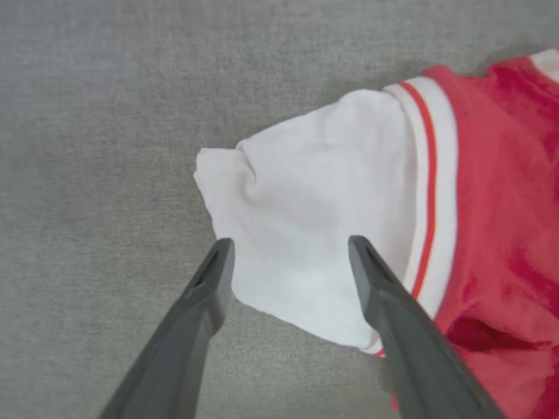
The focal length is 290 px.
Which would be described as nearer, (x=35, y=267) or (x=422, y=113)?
(x=422, y=113)

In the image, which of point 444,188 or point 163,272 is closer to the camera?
point 444,188

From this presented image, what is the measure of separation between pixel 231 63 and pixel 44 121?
0.09 metres

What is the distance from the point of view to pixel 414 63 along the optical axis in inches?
4.88

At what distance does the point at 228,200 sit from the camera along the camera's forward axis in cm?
12.4

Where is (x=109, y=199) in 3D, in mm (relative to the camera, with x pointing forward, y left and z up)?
(139, 81, 5)

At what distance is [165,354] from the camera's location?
6.3 cm

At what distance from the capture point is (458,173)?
0.349ft

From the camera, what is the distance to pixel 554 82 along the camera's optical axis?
11.4cm

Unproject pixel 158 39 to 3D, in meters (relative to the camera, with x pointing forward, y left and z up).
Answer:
(0.126, 0.054, 0.076)

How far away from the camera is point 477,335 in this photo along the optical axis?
0.14m

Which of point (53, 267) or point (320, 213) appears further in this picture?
point (53, 267)

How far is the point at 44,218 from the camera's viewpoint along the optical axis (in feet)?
0.46

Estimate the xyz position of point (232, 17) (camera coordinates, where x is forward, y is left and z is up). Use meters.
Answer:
(0.124, 0.021, 0.085)

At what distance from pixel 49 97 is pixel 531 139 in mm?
220

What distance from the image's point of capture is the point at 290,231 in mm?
120

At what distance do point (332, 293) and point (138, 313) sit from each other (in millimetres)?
103

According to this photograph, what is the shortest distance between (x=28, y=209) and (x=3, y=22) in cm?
8.7

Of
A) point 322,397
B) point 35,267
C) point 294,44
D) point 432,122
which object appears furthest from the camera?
point 322,397

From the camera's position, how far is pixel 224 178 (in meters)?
0.13

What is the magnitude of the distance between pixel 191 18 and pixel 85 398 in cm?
21.2

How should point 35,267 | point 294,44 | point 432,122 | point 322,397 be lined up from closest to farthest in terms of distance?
point 432,122 < point 294,44 < point 35,267 < point 322,397

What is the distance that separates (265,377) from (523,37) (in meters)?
0.22
